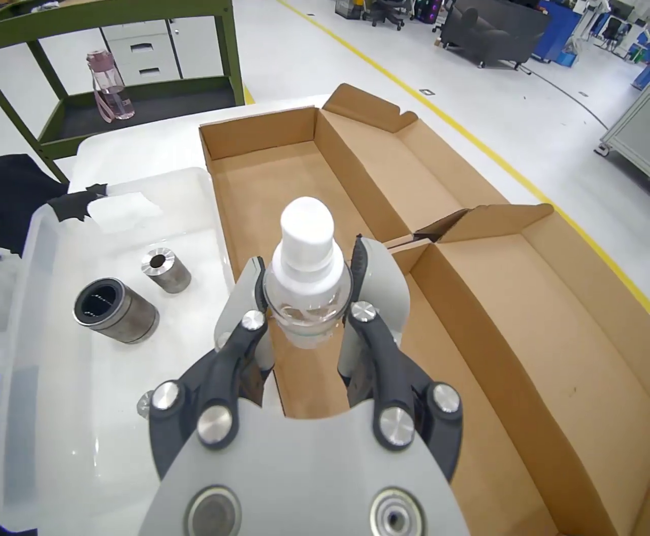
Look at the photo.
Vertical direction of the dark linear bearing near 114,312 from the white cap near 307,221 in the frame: down
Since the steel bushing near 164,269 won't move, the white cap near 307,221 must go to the left in the image to meet it.
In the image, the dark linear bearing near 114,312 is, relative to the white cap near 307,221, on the left.
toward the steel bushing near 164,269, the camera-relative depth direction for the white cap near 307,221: farther
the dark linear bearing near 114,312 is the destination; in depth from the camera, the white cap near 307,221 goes farther
